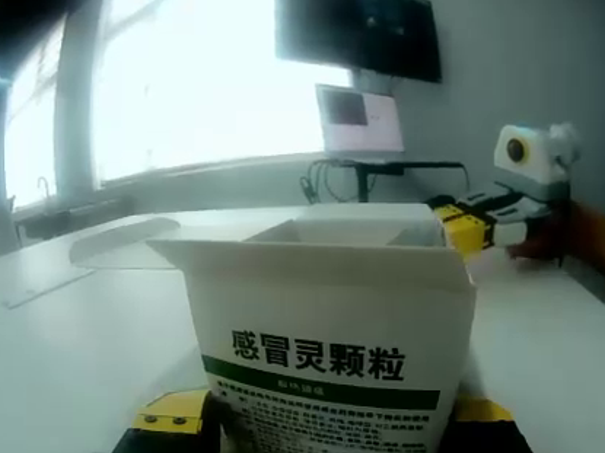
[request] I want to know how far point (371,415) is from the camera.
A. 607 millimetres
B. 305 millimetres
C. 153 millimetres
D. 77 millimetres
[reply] D.
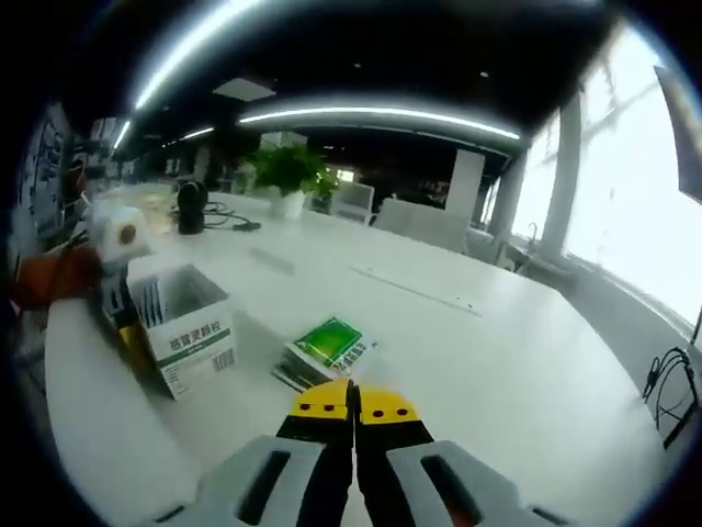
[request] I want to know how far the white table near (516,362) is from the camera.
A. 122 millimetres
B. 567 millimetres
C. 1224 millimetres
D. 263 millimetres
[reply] D.
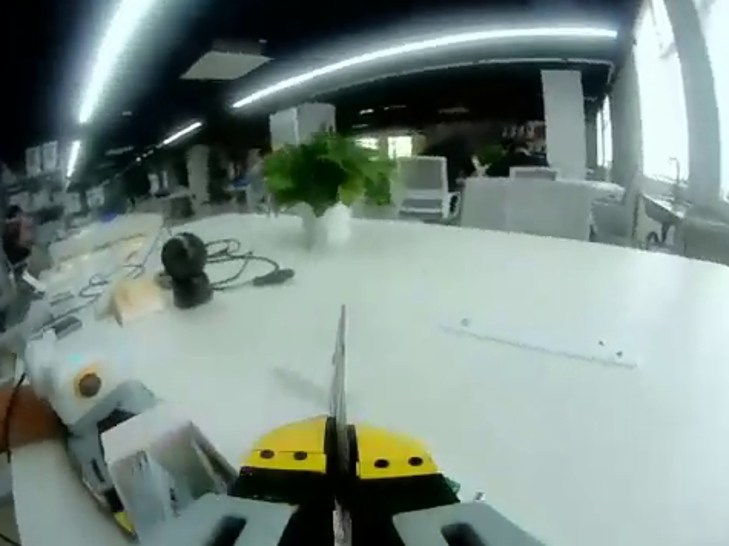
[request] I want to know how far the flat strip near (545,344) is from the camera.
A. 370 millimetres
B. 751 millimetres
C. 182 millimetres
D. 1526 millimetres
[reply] A.
